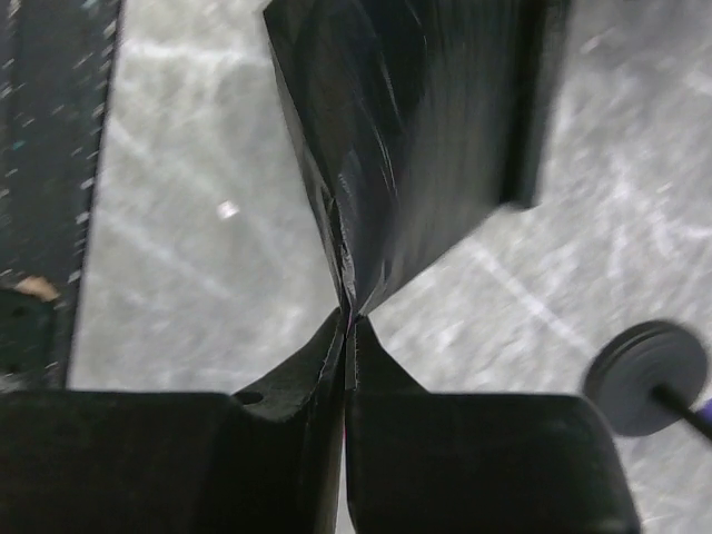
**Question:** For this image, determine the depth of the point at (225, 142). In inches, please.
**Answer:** 9.9

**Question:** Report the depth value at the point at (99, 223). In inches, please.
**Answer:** 10.1

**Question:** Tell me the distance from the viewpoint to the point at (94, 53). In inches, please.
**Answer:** 8.8

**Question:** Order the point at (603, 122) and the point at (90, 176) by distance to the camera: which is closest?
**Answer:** point at (90, 176)

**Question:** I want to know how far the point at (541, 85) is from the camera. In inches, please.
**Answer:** 10.5

